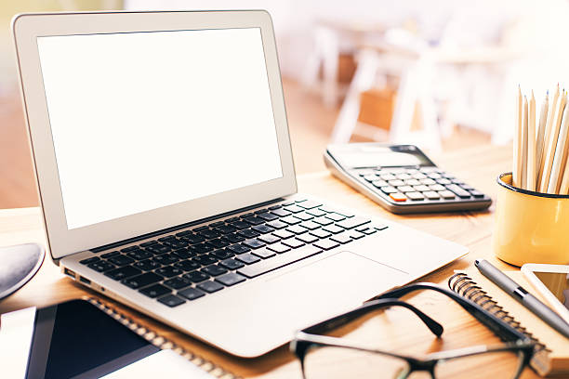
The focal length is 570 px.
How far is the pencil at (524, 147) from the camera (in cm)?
65.9
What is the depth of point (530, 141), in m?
0.650
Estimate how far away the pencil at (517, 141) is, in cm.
66.5
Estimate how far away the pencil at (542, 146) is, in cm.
65.8
